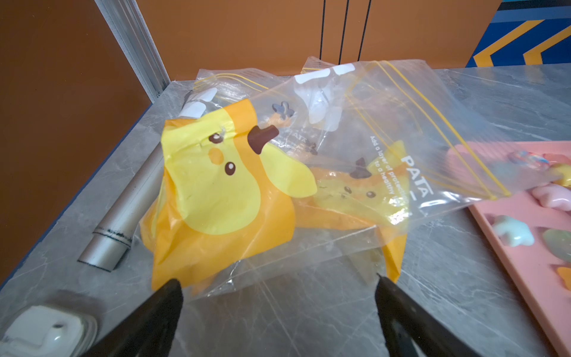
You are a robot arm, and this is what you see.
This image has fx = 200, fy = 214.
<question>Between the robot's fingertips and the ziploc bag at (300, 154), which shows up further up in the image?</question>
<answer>The ziploc bag at (300, 154)</answer>
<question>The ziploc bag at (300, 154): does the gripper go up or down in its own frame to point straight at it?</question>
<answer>up</answer>
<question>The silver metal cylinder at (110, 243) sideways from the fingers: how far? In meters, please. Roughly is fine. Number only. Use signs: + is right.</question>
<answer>-0.14</answer>
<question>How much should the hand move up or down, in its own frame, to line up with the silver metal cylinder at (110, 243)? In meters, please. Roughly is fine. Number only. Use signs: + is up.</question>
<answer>-0.03</answer>
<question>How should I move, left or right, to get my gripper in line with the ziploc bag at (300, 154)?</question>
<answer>right</answer>
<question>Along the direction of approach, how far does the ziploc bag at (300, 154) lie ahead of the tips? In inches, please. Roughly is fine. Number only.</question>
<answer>3</answer>
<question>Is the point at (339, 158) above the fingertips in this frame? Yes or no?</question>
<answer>Yes</answer>
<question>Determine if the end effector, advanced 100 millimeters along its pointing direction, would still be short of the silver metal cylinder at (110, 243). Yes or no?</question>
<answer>No</answer>
